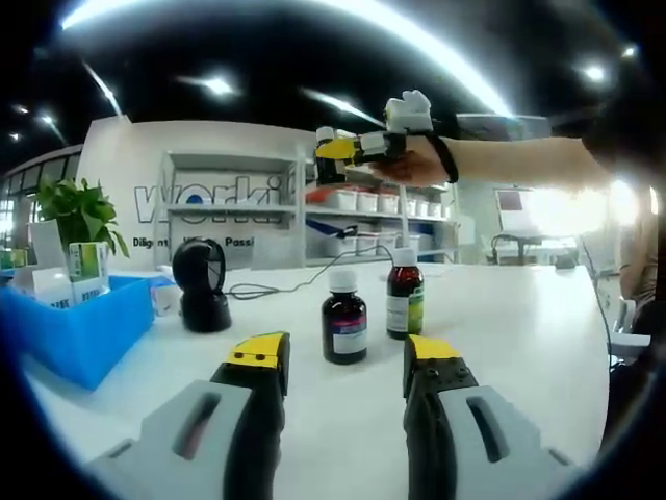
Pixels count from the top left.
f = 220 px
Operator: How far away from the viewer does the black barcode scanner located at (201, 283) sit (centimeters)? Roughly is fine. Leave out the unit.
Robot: 26
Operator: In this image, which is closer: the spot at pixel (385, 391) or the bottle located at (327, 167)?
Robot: spot at pixel (385, 391)
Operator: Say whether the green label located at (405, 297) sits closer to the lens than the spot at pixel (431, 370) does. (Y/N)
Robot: N
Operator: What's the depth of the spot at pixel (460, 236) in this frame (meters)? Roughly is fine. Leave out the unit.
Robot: 2.51
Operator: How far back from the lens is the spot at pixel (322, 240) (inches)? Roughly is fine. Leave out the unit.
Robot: 68
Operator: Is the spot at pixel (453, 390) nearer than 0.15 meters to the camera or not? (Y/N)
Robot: Y
